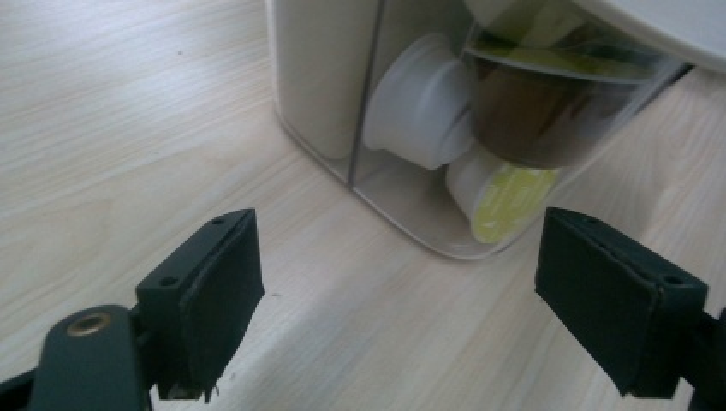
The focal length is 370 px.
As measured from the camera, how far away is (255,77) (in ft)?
0.716

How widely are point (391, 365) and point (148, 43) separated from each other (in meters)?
0.225

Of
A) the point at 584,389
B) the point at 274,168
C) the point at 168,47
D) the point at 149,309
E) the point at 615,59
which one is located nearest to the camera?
the point at 149,309

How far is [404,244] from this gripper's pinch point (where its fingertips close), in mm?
56

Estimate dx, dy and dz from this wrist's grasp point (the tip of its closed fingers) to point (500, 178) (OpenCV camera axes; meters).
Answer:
(0.043, -0.018, 0.028)

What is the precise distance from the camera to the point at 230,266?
0.080 metres

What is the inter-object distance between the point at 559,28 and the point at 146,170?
0.170 m

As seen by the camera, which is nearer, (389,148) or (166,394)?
(166,394)

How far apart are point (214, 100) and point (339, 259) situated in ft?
0.379

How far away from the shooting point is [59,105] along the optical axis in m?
0.182

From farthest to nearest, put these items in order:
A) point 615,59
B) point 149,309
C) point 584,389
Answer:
point 584,389 → point 615,59 → point 149,309

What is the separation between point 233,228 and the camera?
86mm

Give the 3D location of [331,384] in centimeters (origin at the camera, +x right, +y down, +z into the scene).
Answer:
(-1.1, 6.3, 13.0)

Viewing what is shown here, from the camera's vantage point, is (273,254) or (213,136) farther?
(213,136)

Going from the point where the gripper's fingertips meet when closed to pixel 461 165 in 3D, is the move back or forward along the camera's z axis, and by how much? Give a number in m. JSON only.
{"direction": "forward", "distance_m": 0.039}

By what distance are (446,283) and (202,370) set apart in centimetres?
11.2

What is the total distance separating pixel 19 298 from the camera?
0.129 meters

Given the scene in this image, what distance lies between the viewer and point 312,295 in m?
0.147

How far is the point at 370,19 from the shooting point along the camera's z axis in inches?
4.56

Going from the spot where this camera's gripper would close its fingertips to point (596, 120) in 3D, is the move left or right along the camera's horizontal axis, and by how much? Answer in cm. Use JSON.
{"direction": "right", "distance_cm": 5.4}

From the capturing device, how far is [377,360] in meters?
0.137

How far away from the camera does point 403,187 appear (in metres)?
0.182

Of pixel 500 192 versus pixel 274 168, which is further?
pixel 274 168

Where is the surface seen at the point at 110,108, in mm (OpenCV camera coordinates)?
(-128, -49, 186)

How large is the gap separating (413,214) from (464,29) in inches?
3.22

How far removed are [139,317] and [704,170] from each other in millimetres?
314

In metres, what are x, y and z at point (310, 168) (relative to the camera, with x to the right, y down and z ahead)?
(-0.026, -0.018, 0.184)
